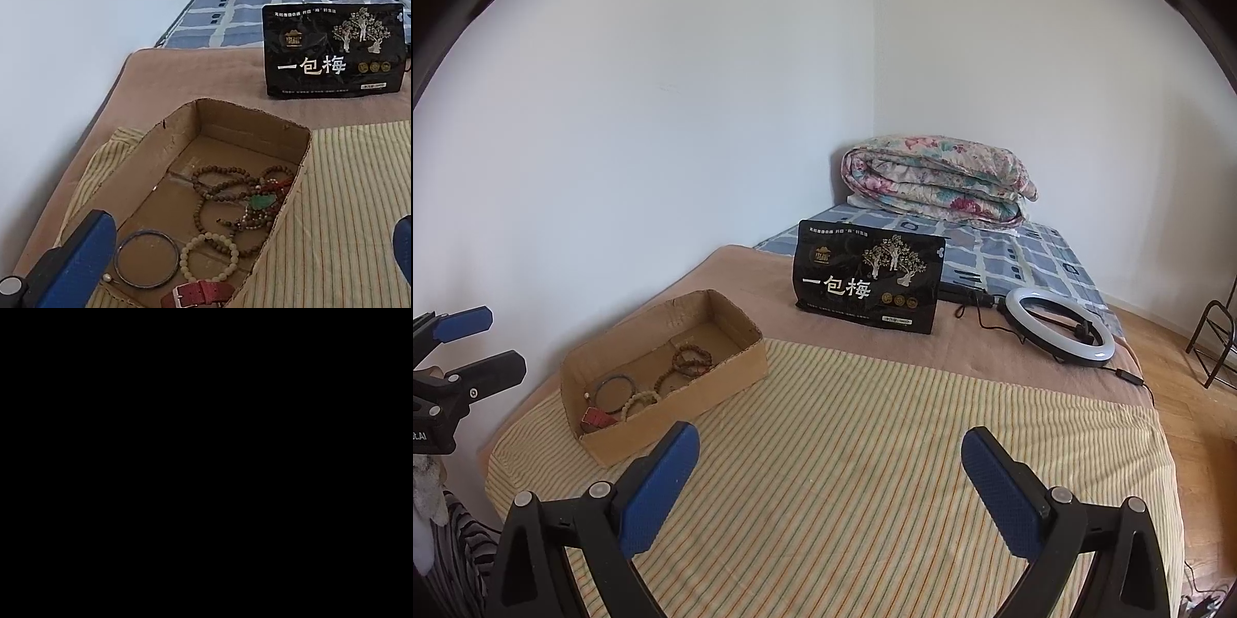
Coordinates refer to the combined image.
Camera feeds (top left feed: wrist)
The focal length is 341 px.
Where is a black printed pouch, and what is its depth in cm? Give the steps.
Position in the image: (334, 50)
Edges: (334, 3), (335, 97)
Apparent span = √((335 − 334)² + (97 − 3)²) = 94 px
True span ≈ 15.2 cm
Distance = focal length × true span ÷ apparent span = 341 × 15.2 ÷ 94 = 55.1 cm
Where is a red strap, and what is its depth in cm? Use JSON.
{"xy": [195, 294], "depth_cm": 23.5}
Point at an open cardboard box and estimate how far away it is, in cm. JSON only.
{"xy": [283, 212], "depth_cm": 30.0}
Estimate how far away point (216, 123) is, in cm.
44.8
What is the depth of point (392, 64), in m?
0.521
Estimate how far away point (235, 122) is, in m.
0.434
